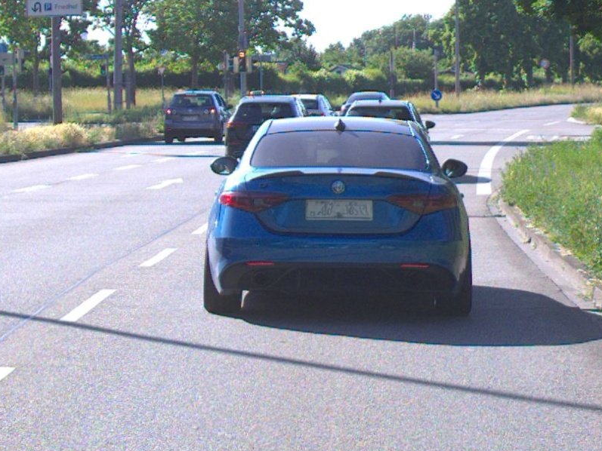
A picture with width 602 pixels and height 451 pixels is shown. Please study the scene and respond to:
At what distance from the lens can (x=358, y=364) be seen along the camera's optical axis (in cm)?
1515

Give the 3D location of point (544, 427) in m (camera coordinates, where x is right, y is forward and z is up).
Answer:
(1.17, 12.40, -0.96)

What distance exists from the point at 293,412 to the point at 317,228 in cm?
417

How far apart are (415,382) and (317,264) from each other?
2.81m

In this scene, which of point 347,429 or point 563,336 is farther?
point 563,336

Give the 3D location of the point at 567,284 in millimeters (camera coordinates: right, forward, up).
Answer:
(2207, 21408, -484)

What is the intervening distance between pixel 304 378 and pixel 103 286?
6368 mm

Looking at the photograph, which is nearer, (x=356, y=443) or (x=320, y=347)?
(x=356, y=443)

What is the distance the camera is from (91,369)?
48.6 feet

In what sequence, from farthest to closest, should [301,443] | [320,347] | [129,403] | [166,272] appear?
[166,272]
[320,347]
[129,403]
[301,443]

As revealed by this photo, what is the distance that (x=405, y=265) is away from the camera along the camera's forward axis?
55.6 feet

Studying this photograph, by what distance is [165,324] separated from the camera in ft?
58.0

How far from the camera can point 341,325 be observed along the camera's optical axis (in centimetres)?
1776

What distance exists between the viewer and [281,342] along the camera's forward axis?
16592 mm

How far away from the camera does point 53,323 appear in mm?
17458

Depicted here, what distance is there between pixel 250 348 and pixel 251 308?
170 cm

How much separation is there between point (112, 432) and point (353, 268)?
5.02 metres

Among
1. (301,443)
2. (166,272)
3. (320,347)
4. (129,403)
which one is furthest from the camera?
(166,272)

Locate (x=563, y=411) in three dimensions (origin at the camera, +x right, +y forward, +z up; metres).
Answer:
(1.32, 13.05, -0.93)

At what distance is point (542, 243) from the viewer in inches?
1068

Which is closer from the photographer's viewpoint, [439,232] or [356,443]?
[356,443]

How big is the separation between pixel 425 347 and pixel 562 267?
24.8ft

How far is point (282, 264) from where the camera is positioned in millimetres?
17006
